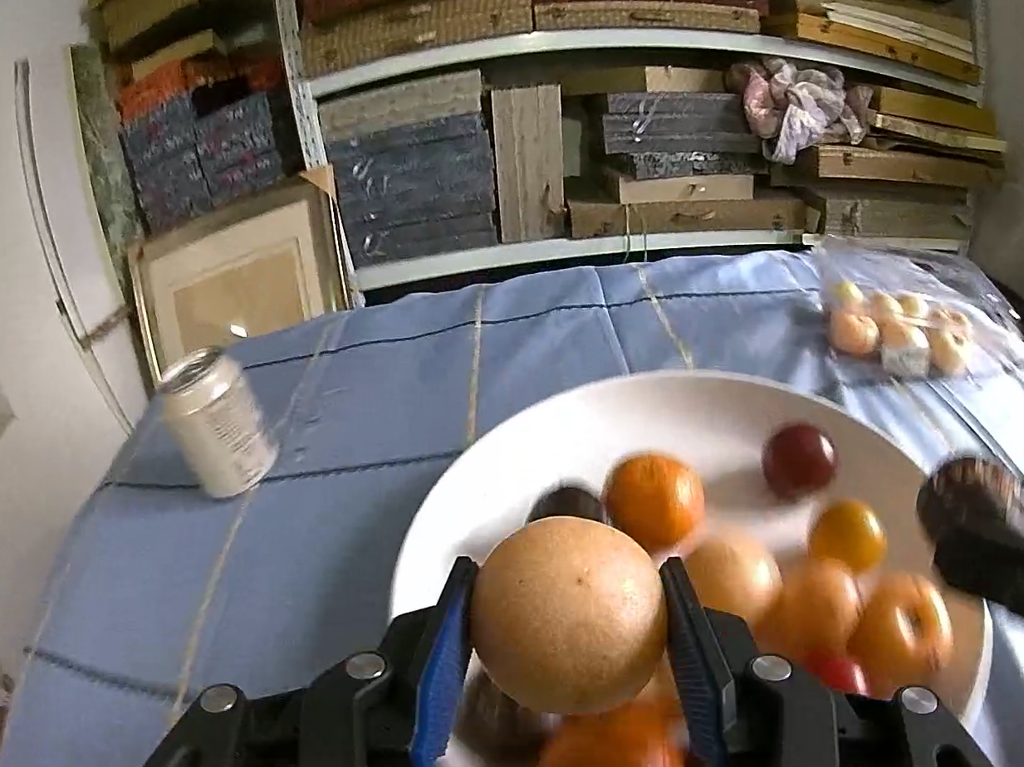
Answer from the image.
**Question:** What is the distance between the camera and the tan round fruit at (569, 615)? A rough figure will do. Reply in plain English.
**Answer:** Seen from the camera, the tan round fruit at (569, 615) lies at a depth of 4 in.

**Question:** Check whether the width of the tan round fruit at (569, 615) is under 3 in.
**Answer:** Yes.

